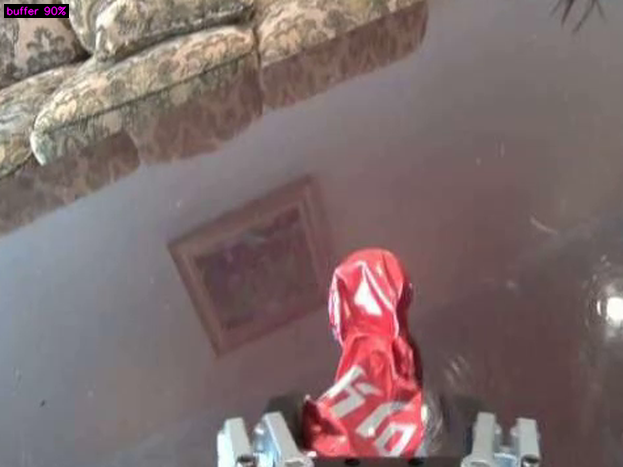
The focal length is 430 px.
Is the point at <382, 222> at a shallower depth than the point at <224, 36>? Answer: yes
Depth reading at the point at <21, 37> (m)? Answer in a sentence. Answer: The photo places the point at <21, 37> at a depth of 1.53 m.
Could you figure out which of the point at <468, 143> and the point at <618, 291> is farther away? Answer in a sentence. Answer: Between the point at <468, 143> and the point at <618, 291>, the object deeper in the scene is the point at <468, 143>.
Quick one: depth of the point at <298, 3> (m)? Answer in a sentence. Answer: Looking through the camera, the point at <298, 3> is about 1.22 m away.
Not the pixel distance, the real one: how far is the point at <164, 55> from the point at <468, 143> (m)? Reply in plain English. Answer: Straight-line distance, the point at <164, 55> to the point at <468, 143>: 0.92 m.
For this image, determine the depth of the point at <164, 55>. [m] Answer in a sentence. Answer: Measured from the camera, the point at <164, 55> is 1.14 m away.
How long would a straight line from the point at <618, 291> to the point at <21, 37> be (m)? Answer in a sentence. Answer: distance from the point at <618, 291> to the point at <21, 37> is roughly 1.78 m
